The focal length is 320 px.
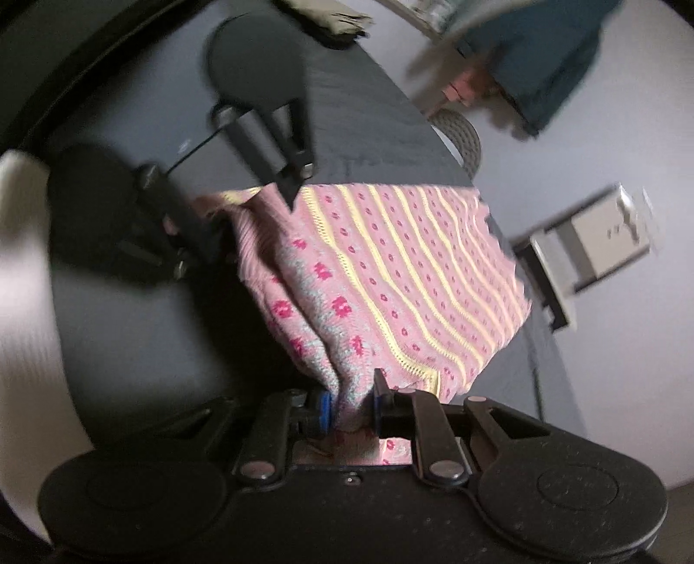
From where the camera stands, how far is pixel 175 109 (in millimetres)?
228

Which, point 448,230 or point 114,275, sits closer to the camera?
point 114,275

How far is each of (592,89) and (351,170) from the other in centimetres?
152.4

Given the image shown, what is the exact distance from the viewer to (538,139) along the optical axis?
1253 millimetres

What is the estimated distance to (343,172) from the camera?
1.151ft

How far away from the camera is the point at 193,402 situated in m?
0.166

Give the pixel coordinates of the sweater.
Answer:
(412, 269)

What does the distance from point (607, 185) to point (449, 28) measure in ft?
3.326

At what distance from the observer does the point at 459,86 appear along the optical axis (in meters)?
1.138

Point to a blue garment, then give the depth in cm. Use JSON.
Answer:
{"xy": [551, 57], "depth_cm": 84.5}

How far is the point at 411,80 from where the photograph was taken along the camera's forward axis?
1344 millimetres

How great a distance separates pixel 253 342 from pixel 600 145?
1678 millimetres

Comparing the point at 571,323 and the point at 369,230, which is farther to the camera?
the point at 571,323

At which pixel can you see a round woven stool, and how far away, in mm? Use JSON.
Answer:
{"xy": [459, 134], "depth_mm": 1471}

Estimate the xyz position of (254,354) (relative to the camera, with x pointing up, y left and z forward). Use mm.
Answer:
(-35, 63, 203)

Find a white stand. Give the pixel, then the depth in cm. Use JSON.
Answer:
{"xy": [598, 242], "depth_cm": 119.3}

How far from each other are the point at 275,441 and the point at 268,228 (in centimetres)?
9.8

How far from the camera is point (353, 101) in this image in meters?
0.451

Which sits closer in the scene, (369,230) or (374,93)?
(369,230)

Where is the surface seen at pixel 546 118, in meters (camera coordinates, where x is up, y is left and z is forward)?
(0.827, -0.887, 1.113)

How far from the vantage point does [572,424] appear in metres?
0.547
